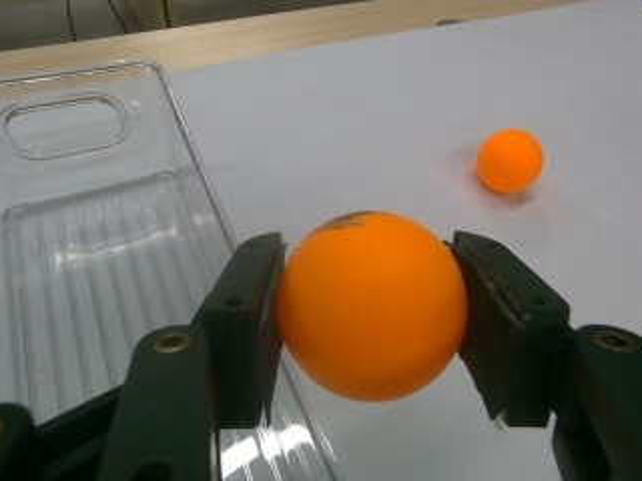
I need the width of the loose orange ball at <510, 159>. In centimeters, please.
About 3.8 centimeters, judging by the image.
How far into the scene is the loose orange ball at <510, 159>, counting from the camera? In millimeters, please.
It's about 263 millimeters away.
